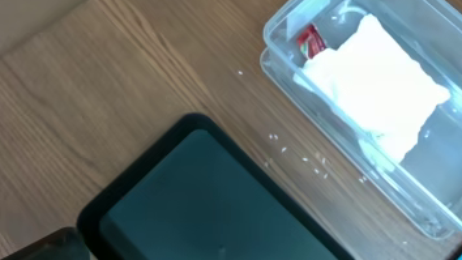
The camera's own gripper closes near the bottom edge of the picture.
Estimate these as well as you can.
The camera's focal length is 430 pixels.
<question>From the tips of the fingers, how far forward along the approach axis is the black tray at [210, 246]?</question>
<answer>Approx. 0.290 metres.</answer>
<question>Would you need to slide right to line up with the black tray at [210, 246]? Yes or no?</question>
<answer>No</answer>
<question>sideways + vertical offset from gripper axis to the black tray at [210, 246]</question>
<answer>0.094 metres to the left and 0.287 metres down.</answer>
